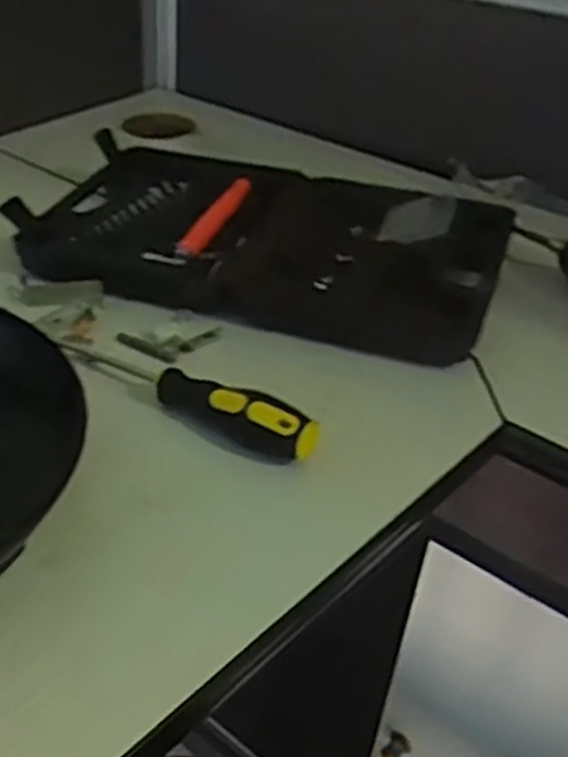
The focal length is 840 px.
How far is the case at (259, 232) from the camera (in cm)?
62.6
